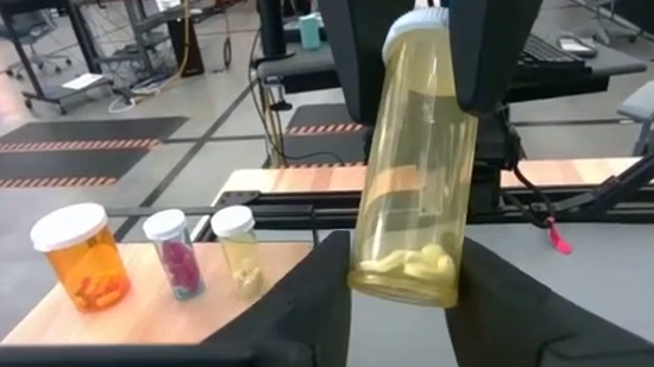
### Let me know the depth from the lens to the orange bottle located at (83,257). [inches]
11.7 in.

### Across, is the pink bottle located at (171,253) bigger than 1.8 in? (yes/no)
No.

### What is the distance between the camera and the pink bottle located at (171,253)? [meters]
0.302 m.

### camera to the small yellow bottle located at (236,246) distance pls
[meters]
0.298 m.

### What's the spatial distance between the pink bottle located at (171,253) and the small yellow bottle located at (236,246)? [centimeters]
4.5 cm.

